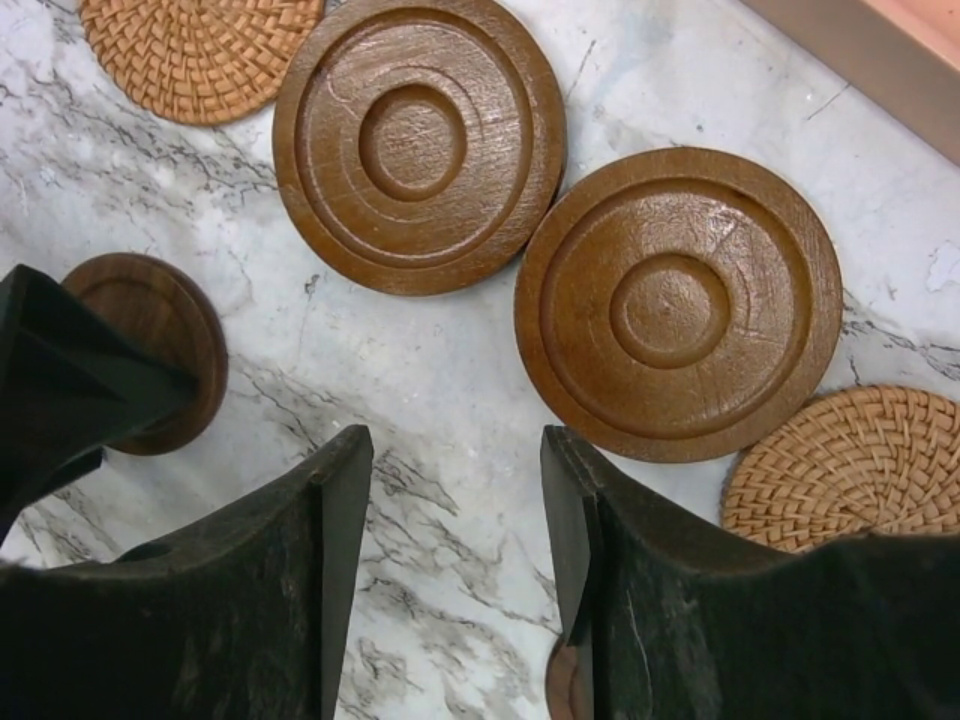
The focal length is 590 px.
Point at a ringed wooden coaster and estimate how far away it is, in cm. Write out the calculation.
Pixel: (422, 126)
Opposite edges: (273, 147), (564, 147)
Size in pixels = 564 - 273 = 291 px
Actual size ≈ 10.9 cm
Depth = focal length * actual size / size in pixels = 590 * 10.9 / 291 = 22.1 cm
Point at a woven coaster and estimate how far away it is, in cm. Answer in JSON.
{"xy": [201, 63], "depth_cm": 22.7}
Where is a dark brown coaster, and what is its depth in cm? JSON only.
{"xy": [147, 300], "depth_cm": 25.0}
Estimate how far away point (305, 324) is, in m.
0.243
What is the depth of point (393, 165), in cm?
21.9
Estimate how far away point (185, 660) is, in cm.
5.6
